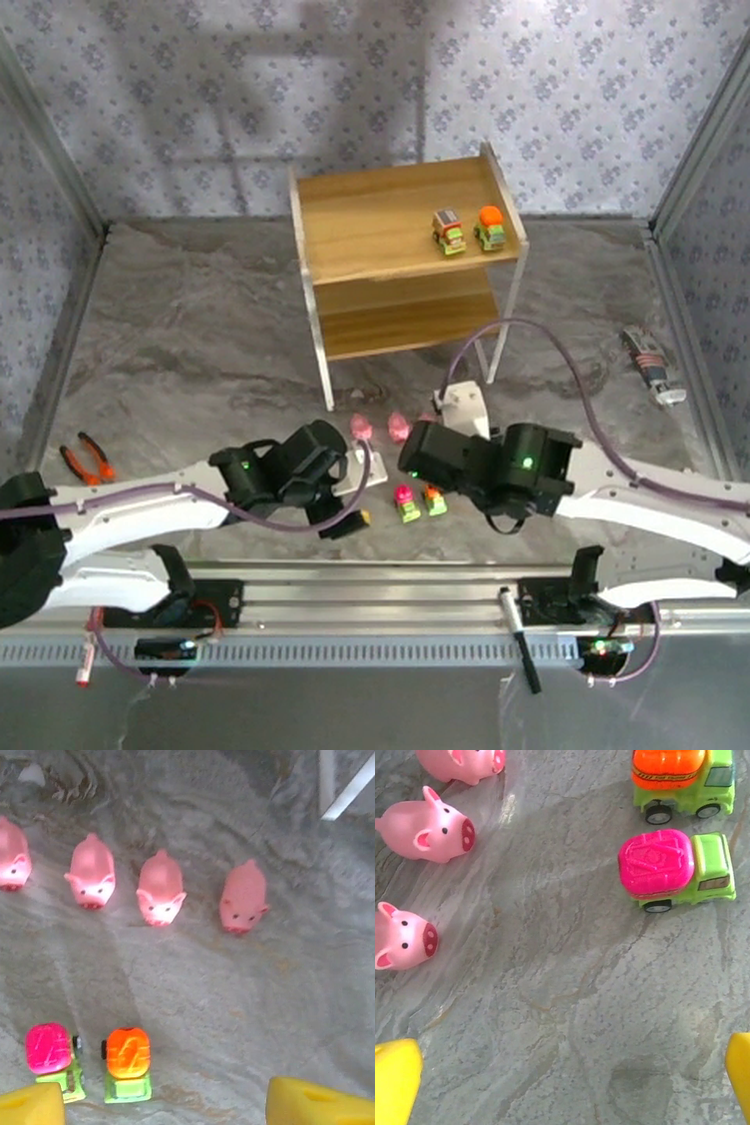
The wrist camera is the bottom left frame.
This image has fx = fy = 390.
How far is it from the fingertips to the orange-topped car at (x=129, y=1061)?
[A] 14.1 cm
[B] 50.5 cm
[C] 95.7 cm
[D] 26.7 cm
[A] 14.1 cm

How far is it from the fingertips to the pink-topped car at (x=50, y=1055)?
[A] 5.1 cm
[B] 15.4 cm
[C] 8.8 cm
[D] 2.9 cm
[B] 15.4 cm

